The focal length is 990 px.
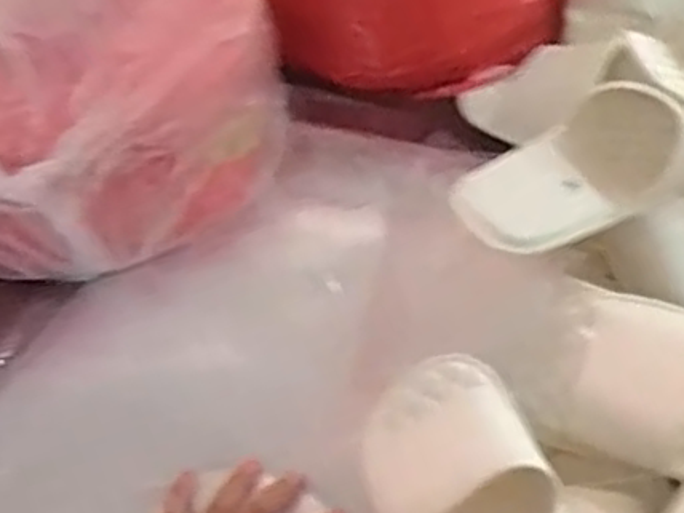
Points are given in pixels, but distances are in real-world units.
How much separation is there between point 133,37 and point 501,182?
0.799 ft

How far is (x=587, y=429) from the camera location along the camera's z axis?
55.1 cm

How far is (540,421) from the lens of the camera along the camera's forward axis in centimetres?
59.1

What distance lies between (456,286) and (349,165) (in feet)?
0.504

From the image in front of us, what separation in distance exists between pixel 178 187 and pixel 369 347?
0.163 m

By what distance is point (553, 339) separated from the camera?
596mm

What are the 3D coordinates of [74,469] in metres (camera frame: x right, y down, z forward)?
(-0.163, 0.130, 0.616)

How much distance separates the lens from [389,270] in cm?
67.0

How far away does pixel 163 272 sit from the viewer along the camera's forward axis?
2.299 feet

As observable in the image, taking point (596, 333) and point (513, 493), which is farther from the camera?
point (596, 333)

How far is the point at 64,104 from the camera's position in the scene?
23.77 inches

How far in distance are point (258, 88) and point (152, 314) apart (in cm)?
16.6

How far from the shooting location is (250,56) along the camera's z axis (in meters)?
0.672

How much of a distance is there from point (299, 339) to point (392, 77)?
0.247 meters

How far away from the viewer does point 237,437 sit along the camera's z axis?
2.093 ft

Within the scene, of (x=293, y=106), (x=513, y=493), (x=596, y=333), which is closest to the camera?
(x=513, y=493)

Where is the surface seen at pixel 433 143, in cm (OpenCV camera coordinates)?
(7.0, -8.5, 75.5)

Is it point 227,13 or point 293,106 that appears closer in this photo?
point 227,13

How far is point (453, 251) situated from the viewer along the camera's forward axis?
649 millimetres

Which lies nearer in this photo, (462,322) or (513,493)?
(513,493)

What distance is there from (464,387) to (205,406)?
181mm

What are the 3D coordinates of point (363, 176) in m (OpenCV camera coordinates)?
(0.017, -0.058, 0.742)

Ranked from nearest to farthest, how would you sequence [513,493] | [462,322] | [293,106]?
[513,493] < [462,322] < [293,106]
